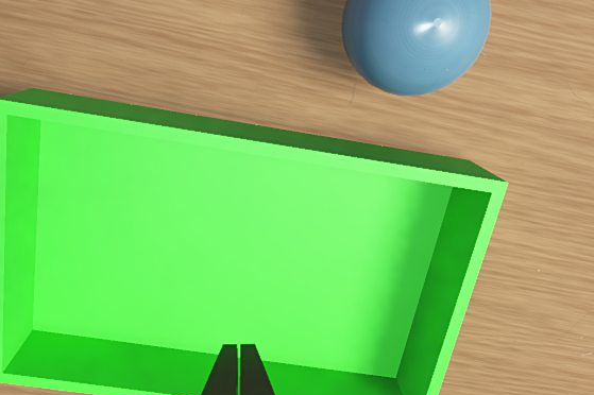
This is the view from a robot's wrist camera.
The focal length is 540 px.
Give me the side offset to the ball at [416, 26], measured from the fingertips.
7.3 centimeters right

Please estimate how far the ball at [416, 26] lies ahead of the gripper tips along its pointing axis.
8.2 centimeters

